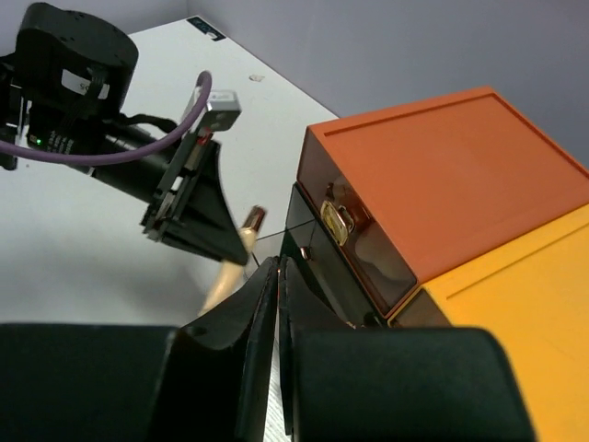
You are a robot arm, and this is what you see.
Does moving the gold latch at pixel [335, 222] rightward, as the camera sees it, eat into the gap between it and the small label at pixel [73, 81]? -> no
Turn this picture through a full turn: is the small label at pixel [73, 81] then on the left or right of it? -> left
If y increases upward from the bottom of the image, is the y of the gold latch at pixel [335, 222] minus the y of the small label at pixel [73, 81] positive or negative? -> negative
